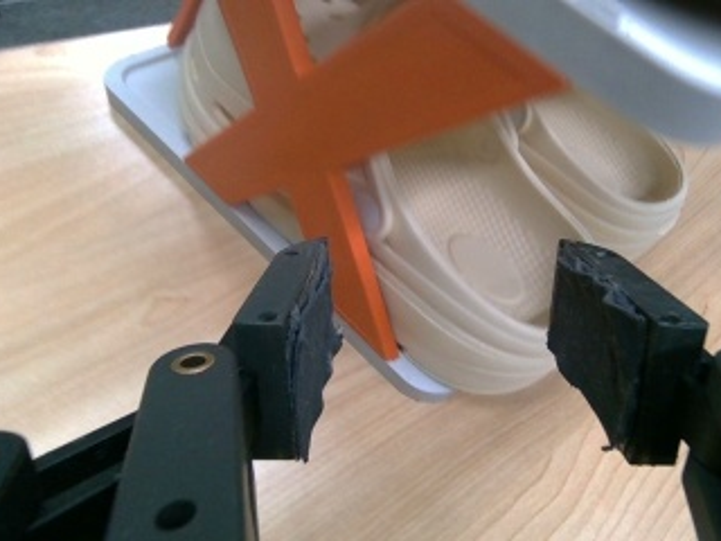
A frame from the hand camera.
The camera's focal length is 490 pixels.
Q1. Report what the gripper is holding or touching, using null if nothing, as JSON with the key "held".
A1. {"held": null}

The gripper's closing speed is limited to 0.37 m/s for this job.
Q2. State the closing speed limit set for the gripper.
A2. 0.37 m/s

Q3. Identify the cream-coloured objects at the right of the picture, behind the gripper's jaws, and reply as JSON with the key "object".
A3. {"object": "clogs"}

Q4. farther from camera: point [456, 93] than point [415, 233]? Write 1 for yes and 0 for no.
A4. 0

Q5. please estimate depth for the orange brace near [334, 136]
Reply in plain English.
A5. Estimated at 157 mm.

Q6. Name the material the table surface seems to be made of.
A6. Light wood or wood-look laminate

